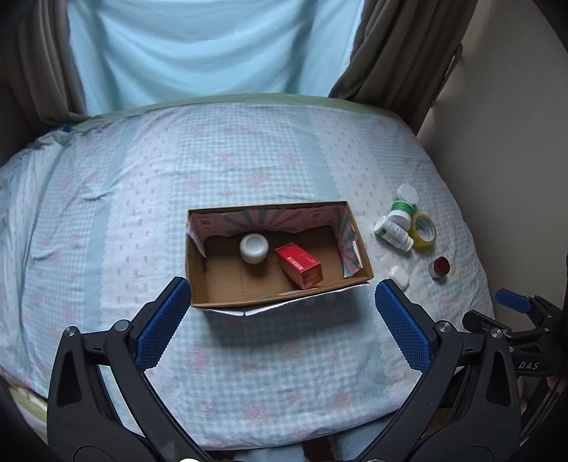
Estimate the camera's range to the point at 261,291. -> The depth is 41.2 centimetres.
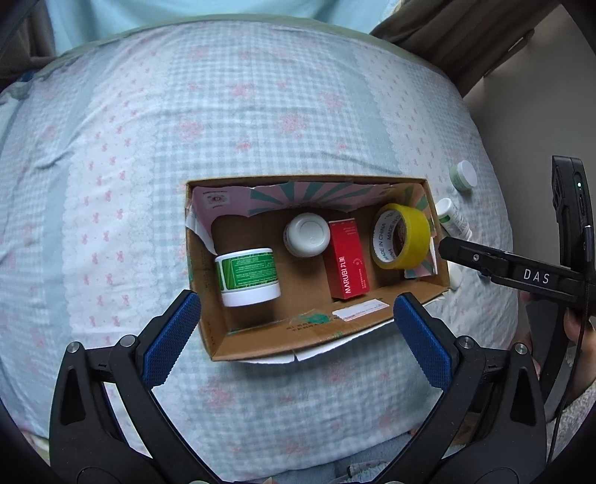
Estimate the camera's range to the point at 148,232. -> The depth is 26.2 centimetres.
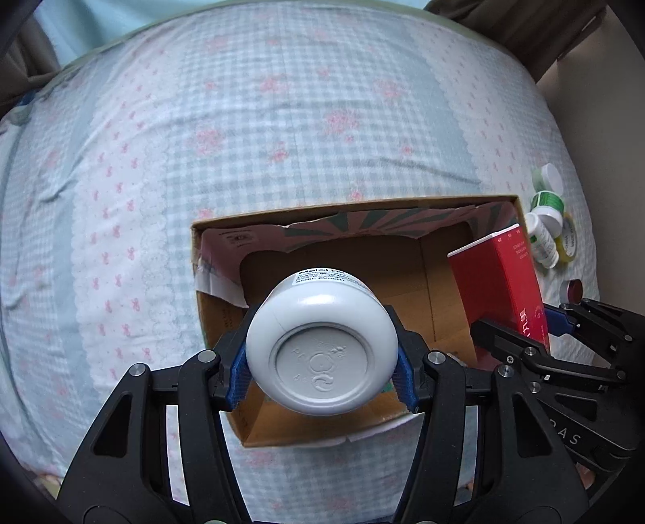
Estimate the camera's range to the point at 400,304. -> The depth is 26.5 centimetres.
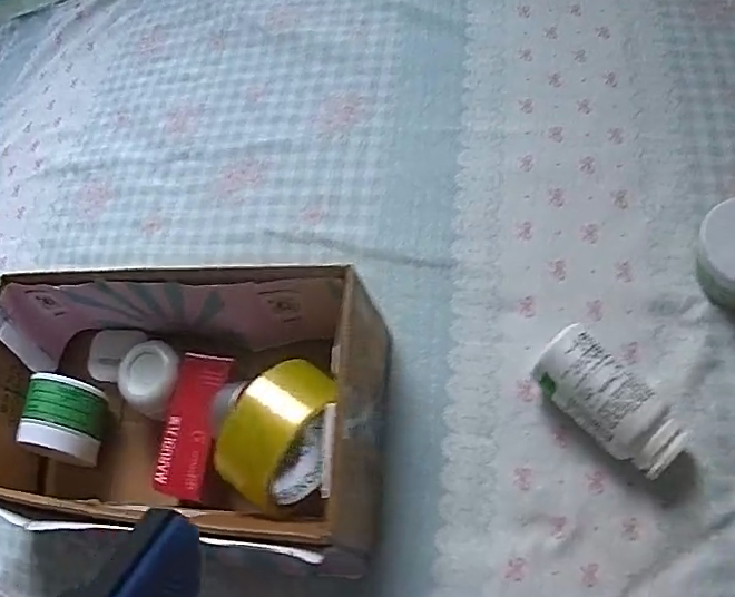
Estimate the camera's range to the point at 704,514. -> The depth is 37.6 centimetres.
